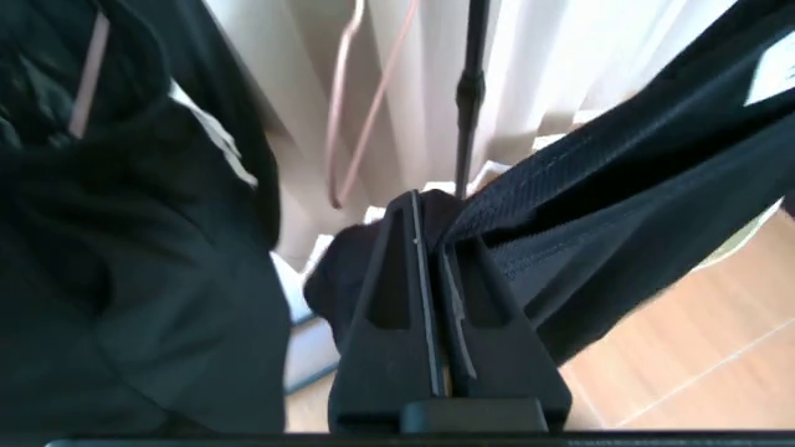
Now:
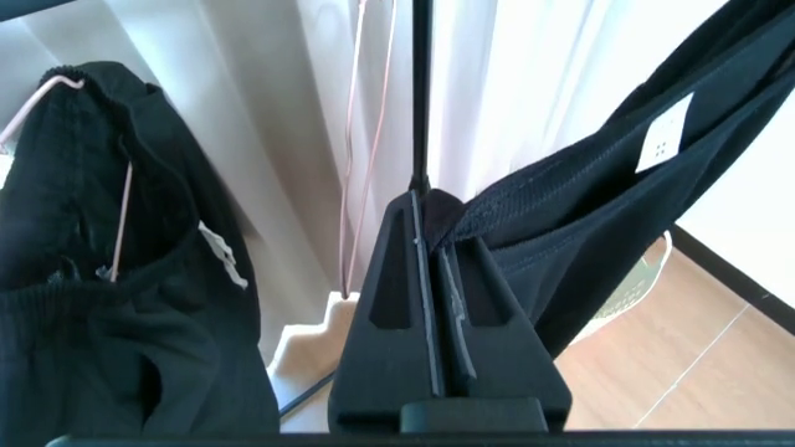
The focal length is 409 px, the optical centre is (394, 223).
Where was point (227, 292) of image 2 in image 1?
[234, 188]
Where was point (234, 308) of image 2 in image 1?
[243, 208]
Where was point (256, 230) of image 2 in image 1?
[284, 127]
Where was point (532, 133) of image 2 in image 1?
[625, 45]
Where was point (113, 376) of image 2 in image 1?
[46, 267]
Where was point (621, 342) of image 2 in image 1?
[682, 300]
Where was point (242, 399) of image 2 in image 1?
[243, 306]
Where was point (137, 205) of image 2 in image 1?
[106, 65]
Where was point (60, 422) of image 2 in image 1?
out of view
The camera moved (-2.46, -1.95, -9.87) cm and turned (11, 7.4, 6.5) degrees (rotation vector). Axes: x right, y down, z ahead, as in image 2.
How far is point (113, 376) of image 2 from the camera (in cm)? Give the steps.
Same point in image 1: (46, 267)
Lens distortion: small
Corrected for the turn = (46, 267) rotated by (-11, -7.4, -6.5) degrees = (-67, 412)
Shift in x = -67 - 113 = -180 px
Pixels from centre = -67 - 394 = -461 px
Depth = (focal length * move right - pixels from centre * move ahead) / shift = (409 * (-2.46) - (-461) * (-9.87)) / (-180) = (-1006.14 - 4550.07) / (-180) = -5556.21 / (-180) = 30.9 cm
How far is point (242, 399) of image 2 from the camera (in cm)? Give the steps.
Same point in image 1: (243, 306)
Lens distortion: small
Corrected for the turn = (243, 306) rotated by (-11, -7.4, -6.5) degrees = (184, 423)
Shift in x = 184 - 242 = -58 px
Pixels from centre = 184 - 394 = -210 px
Depth = (focal length * move right - pixels from centre * move ahead) / shift = (409 * (-2.46) - (-210) * (-9.87)) / (-58) = (-1006.14 - 2072.7) / (-58) = -3078.84 / (-58) = 53.1 cm
